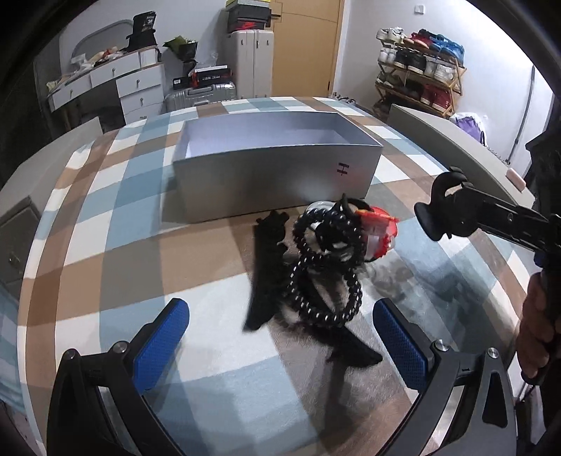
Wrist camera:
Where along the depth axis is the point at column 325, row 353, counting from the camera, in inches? Depth: 4.7 inches.
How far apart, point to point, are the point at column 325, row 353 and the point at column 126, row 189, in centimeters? It's about 27.1 centimeters.
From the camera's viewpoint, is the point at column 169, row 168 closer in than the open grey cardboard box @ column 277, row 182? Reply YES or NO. NO
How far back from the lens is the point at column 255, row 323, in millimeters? Looks like 128 millimeters.
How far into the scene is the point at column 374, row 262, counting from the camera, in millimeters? About 166 millimeters from the camera.
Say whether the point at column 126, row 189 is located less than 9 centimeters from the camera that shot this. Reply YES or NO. NO
